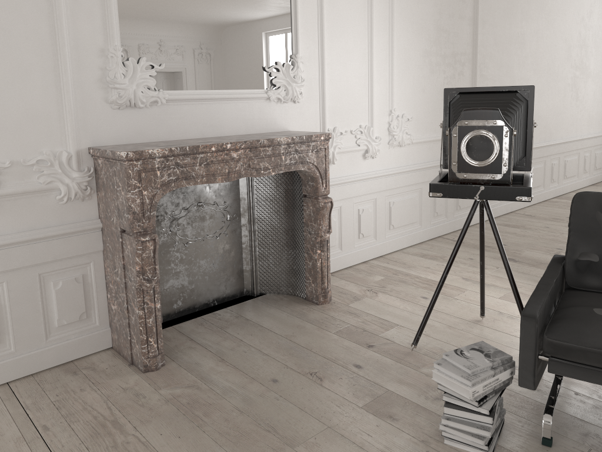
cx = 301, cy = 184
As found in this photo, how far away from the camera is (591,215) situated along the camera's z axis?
2669 mm

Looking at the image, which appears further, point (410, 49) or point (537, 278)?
point (410, 49)

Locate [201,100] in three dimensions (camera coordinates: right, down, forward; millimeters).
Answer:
(-657, -557, 3447)

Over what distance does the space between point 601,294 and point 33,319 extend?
300cm

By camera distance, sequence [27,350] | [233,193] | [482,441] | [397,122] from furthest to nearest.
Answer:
[397,122]
[233,193]
[27,350]
[482,441]

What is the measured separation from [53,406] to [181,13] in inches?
92.9

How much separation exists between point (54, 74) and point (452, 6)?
13.0 ft

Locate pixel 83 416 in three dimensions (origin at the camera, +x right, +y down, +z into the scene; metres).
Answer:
(-1.05, 1.12, 2.51)

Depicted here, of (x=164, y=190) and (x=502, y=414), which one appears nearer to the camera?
(x=502, y=414)

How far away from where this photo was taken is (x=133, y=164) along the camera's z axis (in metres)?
2.71

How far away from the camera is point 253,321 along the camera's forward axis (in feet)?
11.6

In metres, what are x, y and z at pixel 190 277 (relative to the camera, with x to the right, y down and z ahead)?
(-0.78, 0.66, 3.67)

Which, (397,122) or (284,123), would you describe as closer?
(284,123)

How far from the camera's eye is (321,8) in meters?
4.06

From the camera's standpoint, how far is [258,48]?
3.73 m

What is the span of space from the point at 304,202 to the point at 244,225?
514mm

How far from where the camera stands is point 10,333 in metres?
2.82

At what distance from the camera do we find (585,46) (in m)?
7.59

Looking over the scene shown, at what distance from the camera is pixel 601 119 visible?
829 cm

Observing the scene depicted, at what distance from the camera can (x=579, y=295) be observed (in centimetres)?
257

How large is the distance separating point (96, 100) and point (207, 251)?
1319 millimetres

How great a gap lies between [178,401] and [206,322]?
94cm

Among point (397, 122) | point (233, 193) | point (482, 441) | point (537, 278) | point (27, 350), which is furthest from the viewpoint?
point (397, 122)
